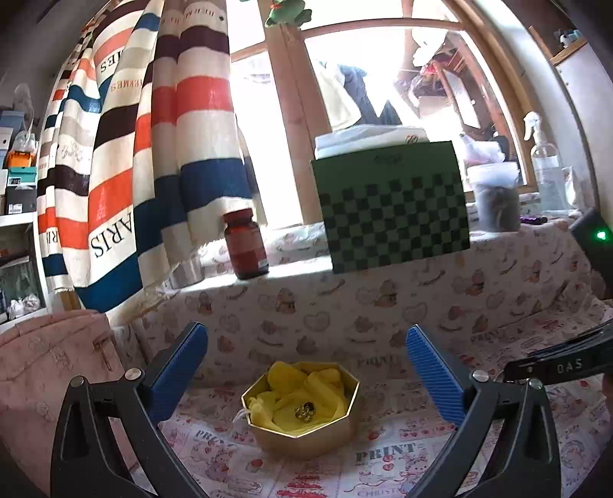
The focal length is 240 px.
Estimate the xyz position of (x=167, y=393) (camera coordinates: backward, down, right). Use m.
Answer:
(-0.062, 0.049, -0.049)

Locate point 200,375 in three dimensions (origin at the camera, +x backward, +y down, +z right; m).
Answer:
(-0.368, 0.224, -0.196)

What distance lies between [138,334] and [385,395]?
1.500ft

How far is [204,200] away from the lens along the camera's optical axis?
0.290 meters

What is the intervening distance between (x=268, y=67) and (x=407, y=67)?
1217mm

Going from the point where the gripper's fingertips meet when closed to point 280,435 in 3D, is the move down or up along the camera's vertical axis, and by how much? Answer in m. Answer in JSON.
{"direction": "down", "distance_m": 0.118}

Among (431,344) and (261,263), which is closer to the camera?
(431,344)

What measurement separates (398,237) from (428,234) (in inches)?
1.48

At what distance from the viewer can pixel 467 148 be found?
1.325 feet

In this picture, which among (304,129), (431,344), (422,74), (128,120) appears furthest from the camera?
(422,74)

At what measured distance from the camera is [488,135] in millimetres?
749

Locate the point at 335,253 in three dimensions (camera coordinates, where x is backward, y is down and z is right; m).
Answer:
(-0.263, -0.002, 0.034)

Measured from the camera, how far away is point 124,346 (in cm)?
35.6

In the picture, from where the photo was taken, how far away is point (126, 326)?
14.00 inches

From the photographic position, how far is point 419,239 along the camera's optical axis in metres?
0.243

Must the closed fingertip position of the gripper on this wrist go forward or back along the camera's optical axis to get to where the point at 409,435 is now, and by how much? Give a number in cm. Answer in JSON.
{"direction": "forward", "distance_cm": 2.2}

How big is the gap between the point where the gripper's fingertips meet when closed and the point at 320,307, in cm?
17.7

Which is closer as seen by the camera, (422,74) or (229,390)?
(229,390)

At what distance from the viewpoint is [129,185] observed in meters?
0.320

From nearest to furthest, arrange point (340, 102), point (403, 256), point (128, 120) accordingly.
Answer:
point (403, 256)
point (128, 120)
point (340, 102)

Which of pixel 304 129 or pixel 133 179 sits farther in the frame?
pixel 304 129

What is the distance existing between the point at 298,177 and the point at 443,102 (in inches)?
40.82

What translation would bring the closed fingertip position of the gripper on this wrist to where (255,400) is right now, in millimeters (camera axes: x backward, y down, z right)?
(-85, 121, -53)

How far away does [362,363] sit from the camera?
0.301 m

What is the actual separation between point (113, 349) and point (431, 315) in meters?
0.411

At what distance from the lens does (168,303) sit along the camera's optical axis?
0.353 meters

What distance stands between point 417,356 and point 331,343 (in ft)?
0.770
